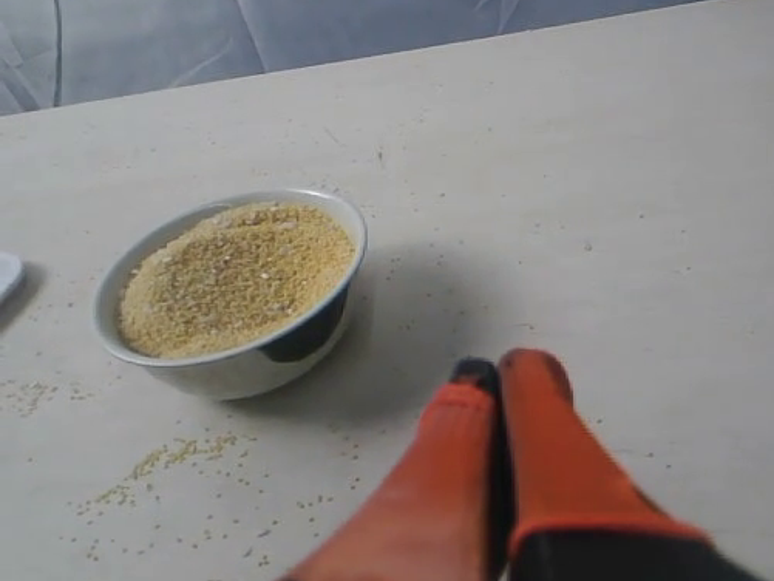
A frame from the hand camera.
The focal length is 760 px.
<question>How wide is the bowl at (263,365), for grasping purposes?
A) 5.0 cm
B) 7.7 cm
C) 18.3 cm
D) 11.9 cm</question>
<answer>D</answer>
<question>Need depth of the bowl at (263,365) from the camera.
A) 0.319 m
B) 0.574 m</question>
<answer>A</answer>
